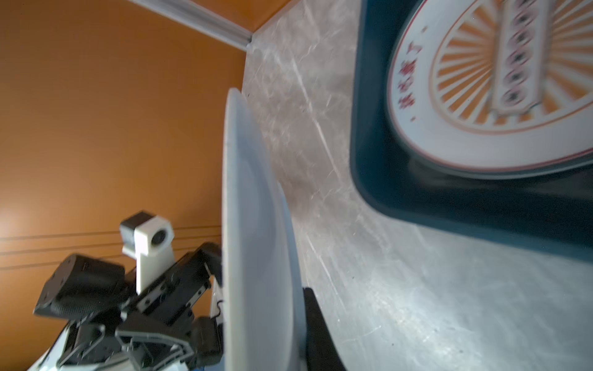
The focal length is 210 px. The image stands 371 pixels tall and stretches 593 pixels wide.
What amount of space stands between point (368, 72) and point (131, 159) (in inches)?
26.40

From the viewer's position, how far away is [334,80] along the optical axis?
0.338m

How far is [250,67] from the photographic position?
0.638 meters

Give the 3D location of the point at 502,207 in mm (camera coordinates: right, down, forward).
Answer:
(166, 21, 161)

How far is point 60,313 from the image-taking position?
9.20 inches

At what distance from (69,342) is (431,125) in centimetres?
49.5

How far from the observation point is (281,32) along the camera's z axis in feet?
1.619

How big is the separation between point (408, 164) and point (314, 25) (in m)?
0.317

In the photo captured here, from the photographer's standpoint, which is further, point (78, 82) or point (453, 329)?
point (78, 82)

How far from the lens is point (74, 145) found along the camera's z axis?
0.543 m

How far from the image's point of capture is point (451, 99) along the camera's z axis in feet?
0.597

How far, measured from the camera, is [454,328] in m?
0.192

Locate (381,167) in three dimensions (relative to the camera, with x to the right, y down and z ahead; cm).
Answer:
(9.7, -1.2, 22.1)

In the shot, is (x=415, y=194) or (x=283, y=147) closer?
(x=415, y=194)

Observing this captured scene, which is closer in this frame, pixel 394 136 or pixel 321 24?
pixel 394 136

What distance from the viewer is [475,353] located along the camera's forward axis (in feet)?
0.586

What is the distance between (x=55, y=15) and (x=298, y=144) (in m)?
0.638

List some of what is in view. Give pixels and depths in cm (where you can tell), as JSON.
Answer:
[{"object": "binned sunburst plate", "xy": [481, 96], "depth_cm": 16.5}, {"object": "bin", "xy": [384, 198], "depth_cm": 19.1}, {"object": "teal-rimmed plate", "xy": [256, 240]}]
